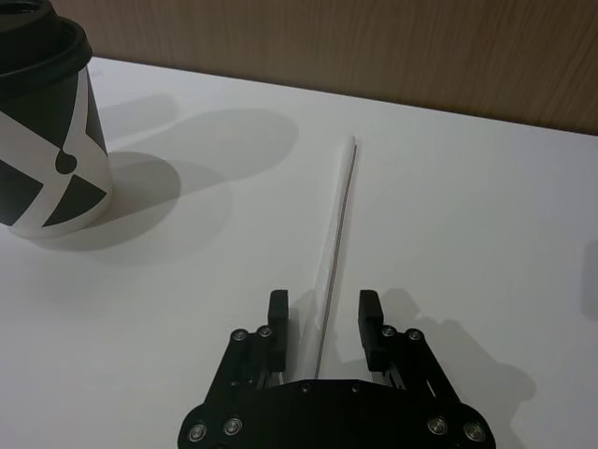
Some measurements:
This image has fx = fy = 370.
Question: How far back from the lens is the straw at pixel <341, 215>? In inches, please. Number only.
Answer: 9.2

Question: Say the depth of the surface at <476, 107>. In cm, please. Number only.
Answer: 32.9

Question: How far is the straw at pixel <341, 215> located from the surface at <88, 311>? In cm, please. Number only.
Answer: 14.8

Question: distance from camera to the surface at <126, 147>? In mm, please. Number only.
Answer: 273

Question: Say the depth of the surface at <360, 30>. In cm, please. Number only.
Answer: 30.8

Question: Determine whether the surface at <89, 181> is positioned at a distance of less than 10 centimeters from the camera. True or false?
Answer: false

